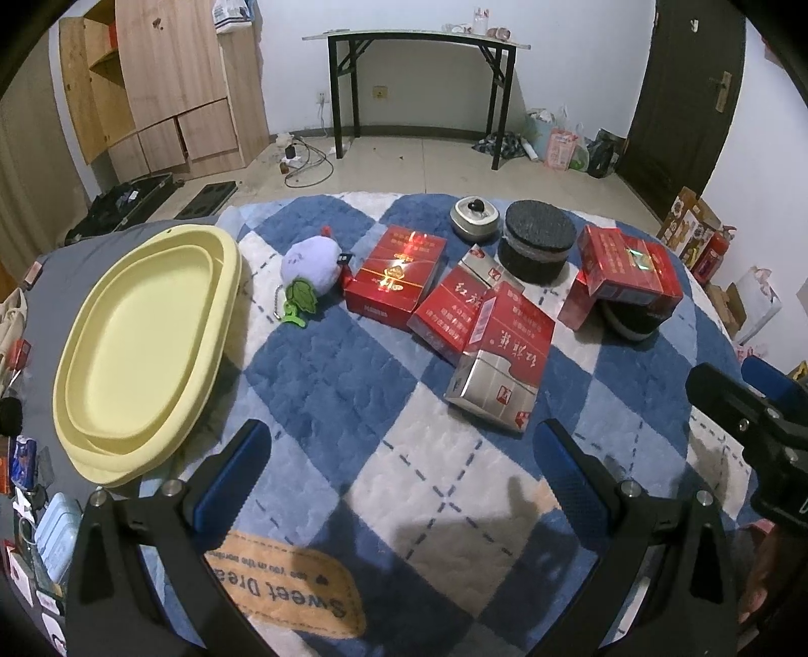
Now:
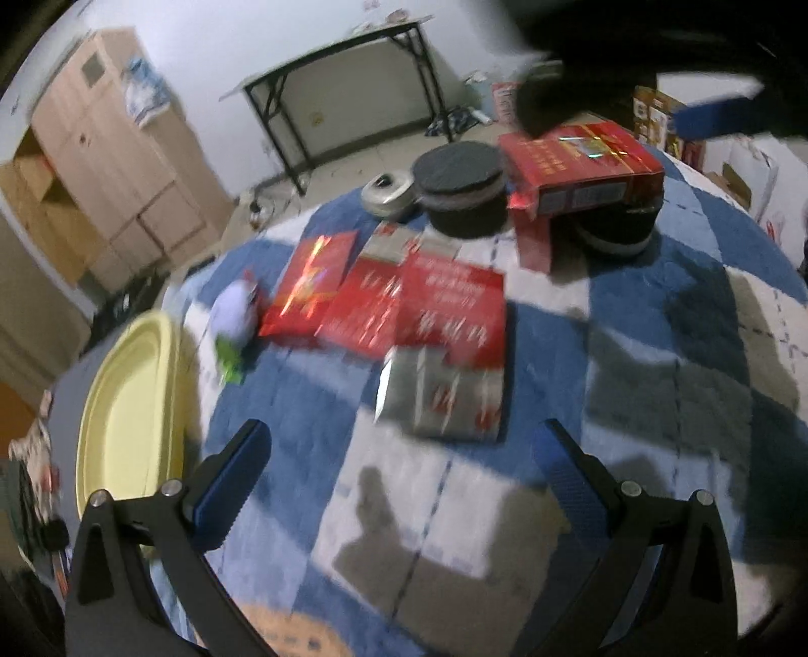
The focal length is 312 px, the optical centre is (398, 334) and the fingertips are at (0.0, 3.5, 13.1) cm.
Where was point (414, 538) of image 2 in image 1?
[440, 496]
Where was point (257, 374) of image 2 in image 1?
[322, 325]
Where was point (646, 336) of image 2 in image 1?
[626, 399]
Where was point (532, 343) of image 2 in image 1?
[552, 376]
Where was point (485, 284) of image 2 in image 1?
[542, 326]
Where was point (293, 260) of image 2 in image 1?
[383, 239]
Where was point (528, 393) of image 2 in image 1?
[542, 410]
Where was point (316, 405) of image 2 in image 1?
[379, 370]
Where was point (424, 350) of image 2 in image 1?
[499, 359]
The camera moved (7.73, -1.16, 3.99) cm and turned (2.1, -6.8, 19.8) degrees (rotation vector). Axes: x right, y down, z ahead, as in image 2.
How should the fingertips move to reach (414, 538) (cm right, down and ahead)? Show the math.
Same point in image 1: (440, 496)
Lens distortion: too large to triangulate
Depth by eye ≈ 13.8 cm
Right of the camera ≈ 0.8 cm
Down from the camera ≈ 10.7 cm
From the fingertips = (right, down, depth) - fingertips = (0.8, 10.7, 13.8) - (0.0, 3.5, 13.1) = (0.8, 7.2, 0.7) cm
Would the fingertips close on that exact spot? no
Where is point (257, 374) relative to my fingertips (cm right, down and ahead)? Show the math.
Same point in image 1: (322, 325)
Lens distortion: too large to triangulate
Depth by eye ≈ 22.2 cm
Right of the camera ≈ -10.9 cm
Down from the camera ≈ 3.1 cm
From the fingertips = (right, down, depth) - fingertips = (-10.9, 3.1, 22.2) - (0.0, 3.5, 13.1) = (-10.9, -0.4, 9.1) cm
Would the fingertips close on that exact spot? no
